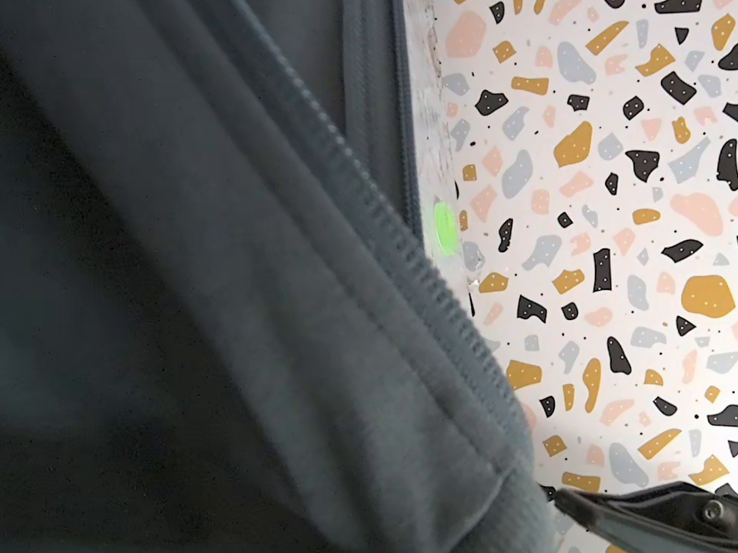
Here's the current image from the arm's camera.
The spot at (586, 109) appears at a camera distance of 0.671 meters.
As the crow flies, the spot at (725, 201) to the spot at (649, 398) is 0.254 meters.
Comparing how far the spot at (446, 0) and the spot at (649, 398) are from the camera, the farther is the spot at (446, 0).
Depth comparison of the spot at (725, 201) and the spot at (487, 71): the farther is the spot at (487, 71).
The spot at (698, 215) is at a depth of 0.603 meters.
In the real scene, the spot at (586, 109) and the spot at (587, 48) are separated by 0.074 meters, point to point.
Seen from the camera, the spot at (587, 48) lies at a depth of 0.679 meters.
